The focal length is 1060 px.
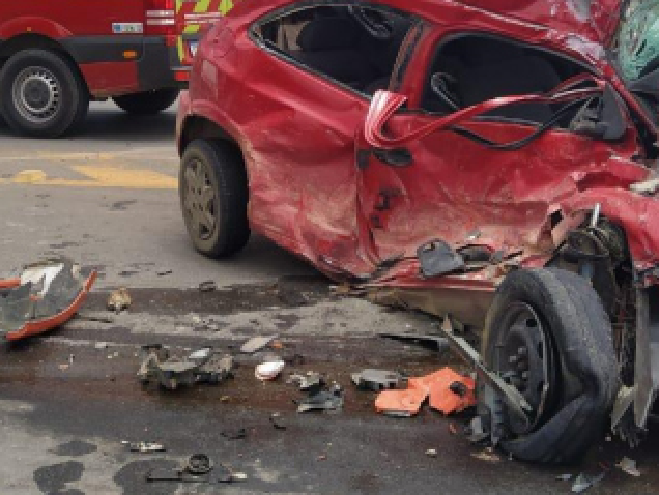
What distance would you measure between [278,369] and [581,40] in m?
1.62

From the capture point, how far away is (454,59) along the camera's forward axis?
4.09 m

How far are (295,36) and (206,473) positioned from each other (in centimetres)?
231

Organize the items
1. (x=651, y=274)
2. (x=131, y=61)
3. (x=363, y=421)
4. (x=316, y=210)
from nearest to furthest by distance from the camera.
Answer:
(x=651, y=274), (x=363, y=421), (x=316, y=210), (x=131, y=61)

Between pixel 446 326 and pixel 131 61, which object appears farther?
pixel 131 61

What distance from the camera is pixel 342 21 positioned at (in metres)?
4.69

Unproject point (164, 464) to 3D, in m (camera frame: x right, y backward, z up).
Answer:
(-0.51, -3.32, -0.67)

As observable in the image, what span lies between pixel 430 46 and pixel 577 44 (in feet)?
2.20

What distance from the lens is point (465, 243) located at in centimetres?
390

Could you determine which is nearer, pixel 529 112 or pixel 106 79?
pixel 529 112

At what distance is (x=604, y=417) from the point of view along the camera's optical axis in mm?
3078

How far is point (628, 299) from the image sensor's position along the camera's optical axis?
317cm

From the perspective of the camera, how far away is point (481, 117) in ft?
12.5

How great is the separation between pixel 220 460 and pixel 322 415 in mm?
459

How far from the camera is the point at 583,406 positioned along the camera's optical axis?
3056mm

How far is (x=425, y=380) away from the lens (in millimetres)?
3849

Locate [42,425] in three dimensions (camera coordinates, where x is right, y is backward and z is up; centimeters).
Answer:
(-97, -361, -60)

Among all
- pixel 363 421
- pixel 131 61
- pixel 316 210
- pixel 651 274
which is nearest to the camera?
pixel 651 274

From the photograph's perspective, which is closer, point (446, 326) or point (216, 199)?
point (446, 326)

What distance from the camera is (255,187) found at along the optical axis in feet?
16.3

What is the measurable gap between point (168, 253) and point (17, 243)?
0.90 metres

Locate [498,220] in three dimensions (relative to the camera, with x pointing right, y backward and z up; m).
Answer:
(0.60, -3.79, 0.10)

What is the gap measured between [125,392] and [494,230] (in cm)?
145
